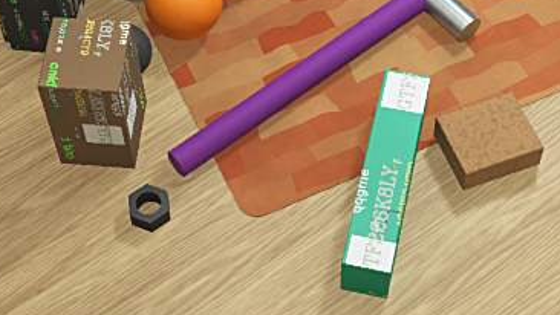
* **the nut at pixel <144, 198> camera distance:** 108 centimeters
* **depth to point <331, 60>:** 113 centimeters
* **point <401, 94> depth from viewpoint:** 108 centimeters
* **the nut at pixel <144, 198> ↔ point <401, 94> distance:** 23 centimeters
* **point <331, 60> to point <32, 199> straight line:** 28 centimeters
* **point <146, 184> distance from viewpoint:** 108 centimeters
